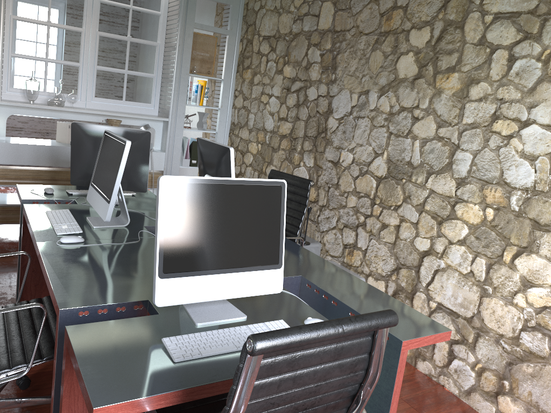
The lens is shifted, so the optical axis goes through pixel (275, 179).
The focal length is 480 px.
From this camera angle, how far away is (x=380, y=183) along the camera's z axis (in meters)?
3.26

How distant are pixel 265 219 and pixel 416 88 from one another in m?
1.75

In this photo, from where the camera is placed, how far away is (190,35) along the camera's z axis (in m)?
4.76

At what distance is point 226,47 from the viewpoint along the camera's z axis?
5014mm

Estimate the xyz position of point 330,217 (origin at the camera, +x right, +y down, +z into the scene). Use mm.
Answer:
(427, 292, 3691)

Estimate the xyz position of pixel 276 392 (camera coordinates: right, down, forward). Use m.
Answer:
(0.00, 0.47, 1.06)

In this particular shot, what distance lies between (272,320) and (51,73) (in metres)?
3.83

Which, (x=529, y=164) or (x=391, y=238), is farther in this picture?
(x=391, y=238)

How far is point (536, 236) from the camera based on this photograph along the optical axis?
7.69ft

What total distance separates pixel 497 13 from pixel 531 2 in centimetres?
19

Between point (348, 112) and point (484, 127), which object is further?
point (348, 112)

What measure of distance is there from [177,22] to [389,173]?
108 inches

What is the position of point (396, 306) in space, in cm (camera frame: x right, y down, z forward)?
(50, 52, 197)

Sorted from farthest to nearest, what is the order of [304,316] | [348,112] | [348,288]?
[348,112], [348,288], [304,316]

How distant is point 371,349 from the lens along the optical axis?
3.95ft

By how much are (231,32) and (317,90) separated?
5.15 ft

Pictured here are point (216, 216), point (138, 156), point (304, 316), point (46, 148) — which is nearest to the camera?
point (216, 216)

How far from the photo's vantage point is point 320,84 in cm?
385

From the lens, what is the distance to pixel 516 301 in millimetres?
2422

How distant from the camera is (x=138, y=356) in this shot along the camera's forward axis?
1.35 metres

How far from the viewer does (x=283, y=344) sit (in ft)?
3.20

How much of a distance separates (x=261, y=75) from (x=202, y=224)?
3.29 m

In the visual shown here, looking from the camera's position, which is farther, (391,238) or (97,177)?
(391,238)
